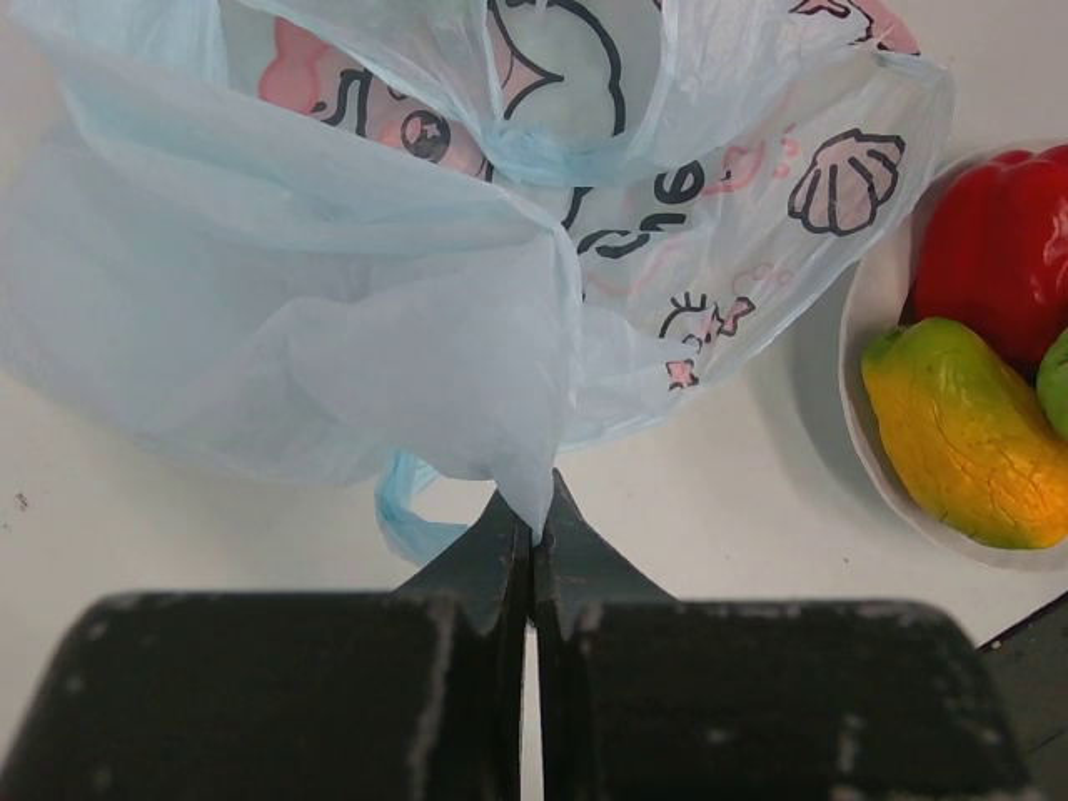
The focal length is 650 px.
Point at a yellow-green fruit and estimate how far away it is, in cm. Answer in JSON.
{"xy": [973, 446], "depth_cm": 25.3}
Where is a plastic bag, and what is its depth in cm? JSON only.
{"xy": [276, 296], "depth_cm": 27.2}
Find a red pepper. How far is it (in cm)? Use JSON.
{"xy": [995, 242], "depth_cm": 26.7}
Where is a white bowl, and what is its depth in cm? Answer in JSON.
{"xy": [885, 276], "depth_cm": 30.4}
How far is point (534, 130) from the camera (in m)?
0.30
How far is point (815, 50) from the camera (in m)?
0.25
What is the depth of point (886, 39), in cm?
24.5
